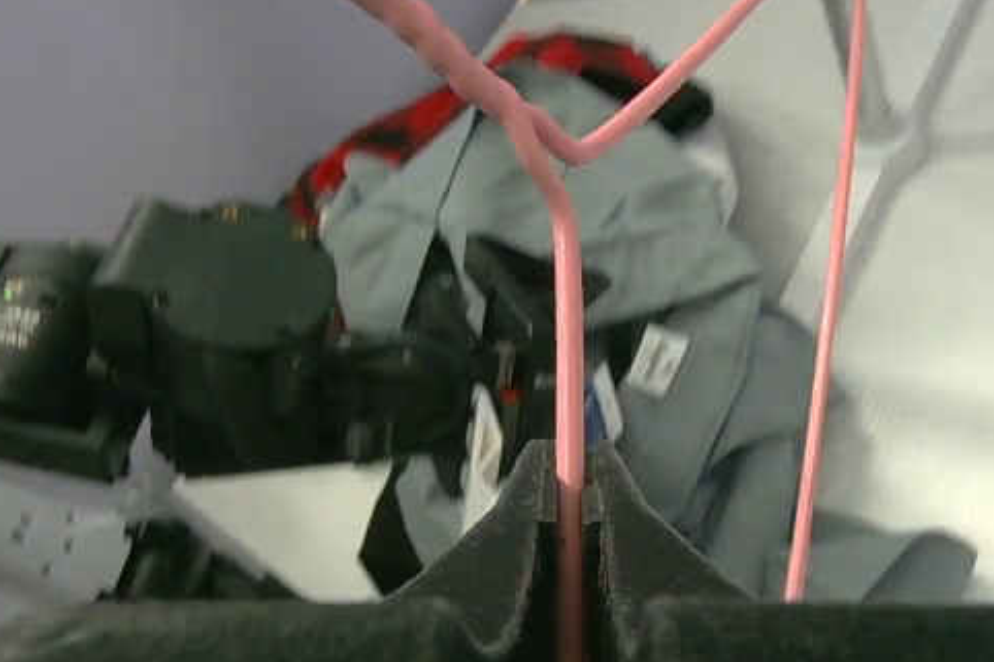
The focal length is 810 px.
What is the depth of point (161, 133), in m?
0.78
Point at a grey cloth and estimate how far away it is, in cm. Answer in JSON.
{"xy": [710, 450], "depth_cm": 41.7}
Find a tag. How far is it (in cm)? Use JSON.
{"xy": [658, 357], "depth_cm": 43.9}
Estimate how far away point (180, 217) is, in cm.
25.0
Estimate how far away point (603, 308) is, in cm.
44.4
